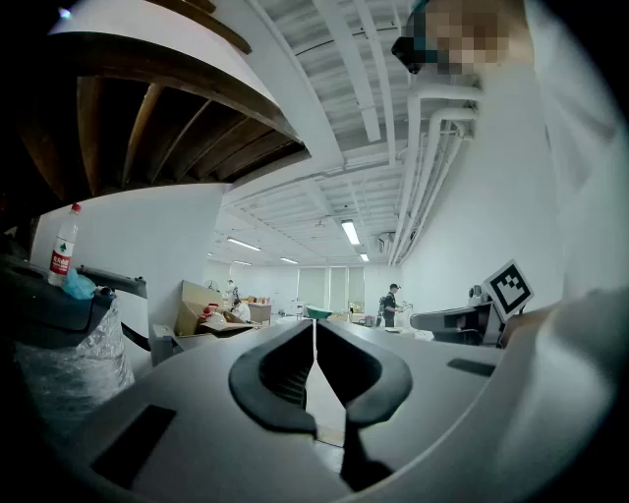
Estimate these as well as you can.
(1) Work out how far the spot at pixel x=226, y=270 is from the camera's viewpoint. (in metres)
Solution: about 5.333 m
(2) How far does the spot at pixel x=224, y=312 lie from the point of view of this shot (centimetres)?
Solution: about 152.7 cm
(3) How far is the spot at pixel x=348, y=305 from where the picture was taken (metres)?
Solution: about 5.323 m
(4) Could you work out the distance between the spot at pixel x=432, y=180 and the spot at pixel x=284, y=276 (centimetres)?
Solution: about 556.7 cm
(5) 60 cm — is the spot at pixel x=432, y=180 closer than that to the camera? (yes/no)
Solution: no
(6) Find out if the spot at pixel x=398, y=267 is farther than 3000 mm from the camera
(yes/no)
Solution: yes
